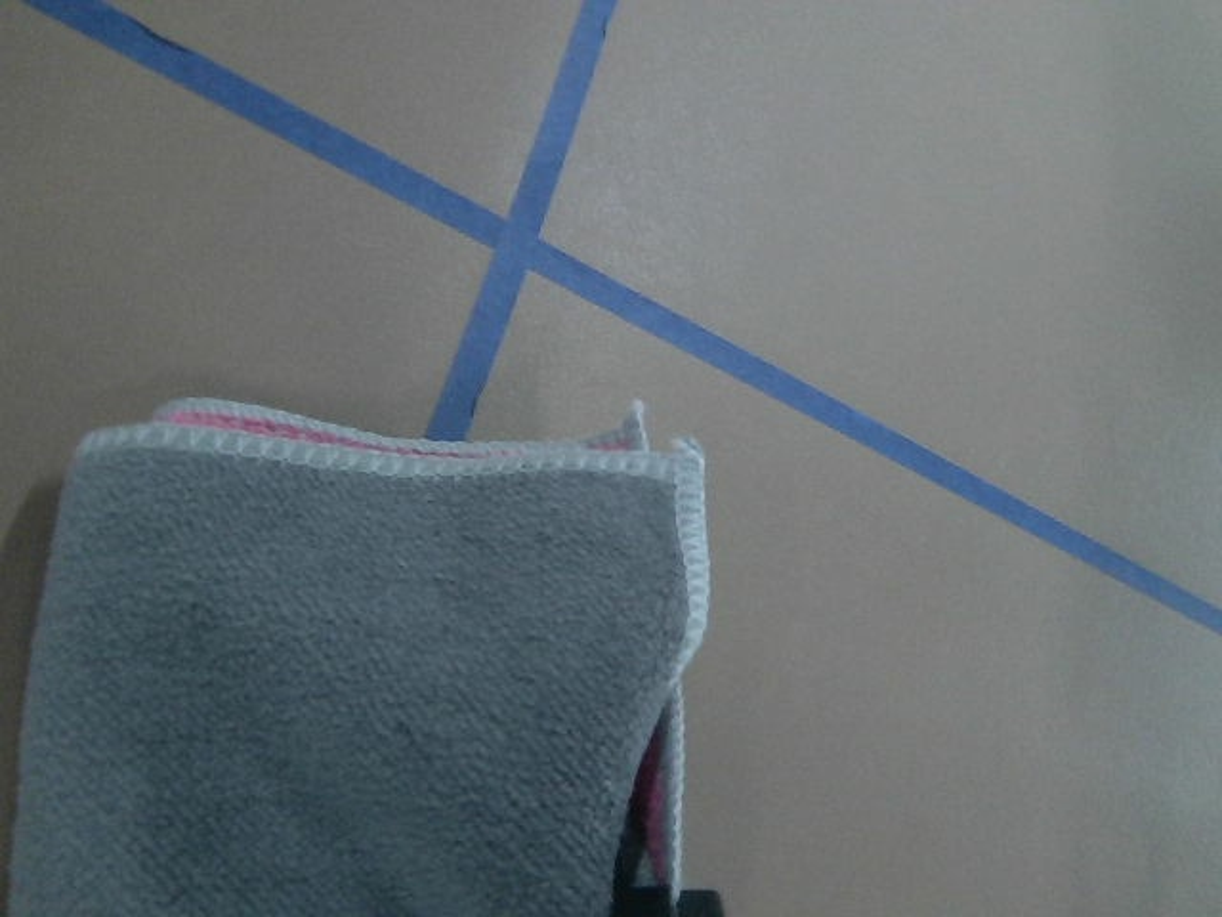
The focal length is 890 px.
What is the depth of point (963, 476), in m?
0.310
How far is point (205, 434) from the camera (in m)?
0.178
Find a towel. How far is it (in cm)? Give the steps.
Position in the image: (354, 673)
Edge pixels: (34, 656), (681, 673)
Span in pixels = sqrt((681 - 34)^2 + (673 - 656)^2) = 647 px
True span ≈ 12.2 cm
Depth = focal length * true span / span in pixels = 890 * 12.2 / 647 = 16.8 cm
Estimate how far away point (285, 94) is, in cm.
22.0
